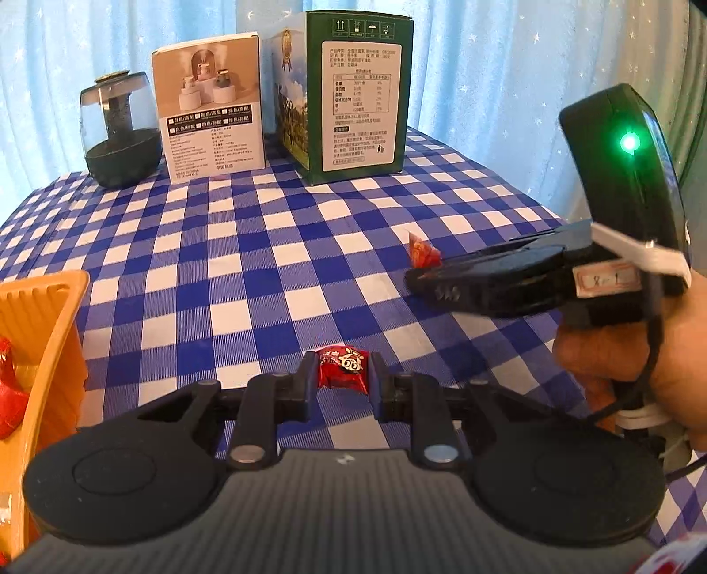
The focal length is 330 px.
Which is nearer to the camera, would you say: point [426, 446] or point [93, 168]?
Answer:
point [426, 446]
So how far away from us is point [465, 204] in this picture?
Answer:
35.1 cm
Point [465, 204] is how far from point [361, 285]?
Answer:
18.5 cm
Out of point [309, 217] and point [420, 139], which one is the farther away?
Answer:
point [420, 139]
